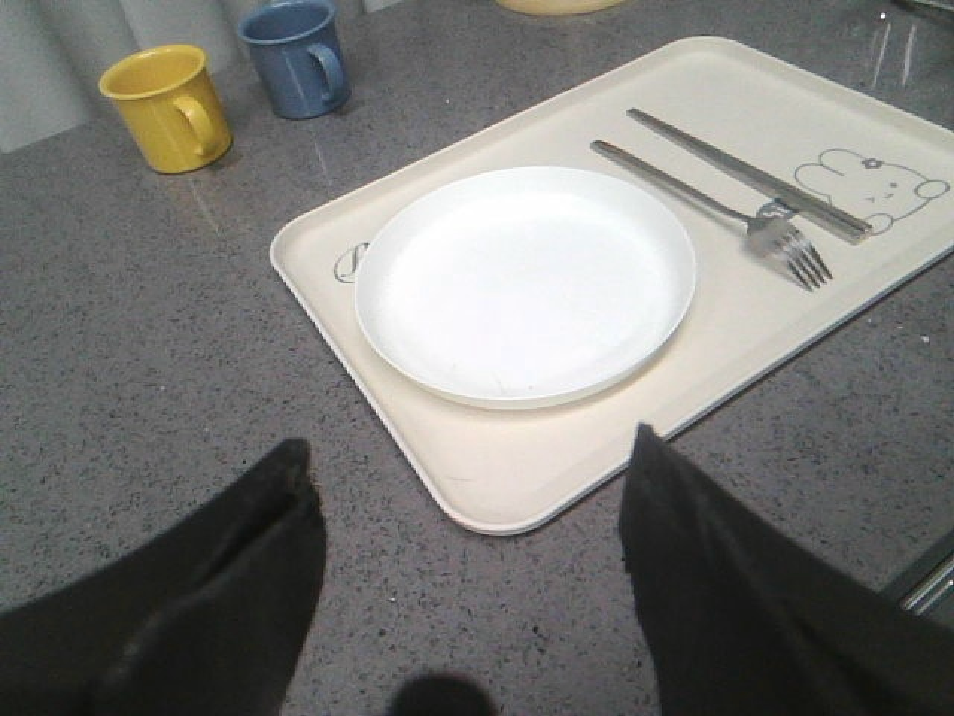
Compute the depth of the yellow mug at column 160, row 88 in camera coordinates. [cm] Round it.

Looks like 55 centimetres.

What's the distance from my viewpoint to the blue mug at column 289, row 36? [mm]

578 millimetres or so.

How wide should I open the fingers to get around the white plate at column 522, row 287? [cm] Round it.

That'd be about 18 centimetres.

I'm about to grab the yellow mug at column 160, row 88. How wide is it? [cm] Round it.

Something like 6 centimetres.

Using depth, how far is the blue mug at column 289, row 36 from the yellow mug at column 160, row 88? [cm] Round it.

11 centimetres

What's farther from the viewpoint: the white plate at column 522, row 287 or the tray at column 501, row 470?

It would be the white plate.

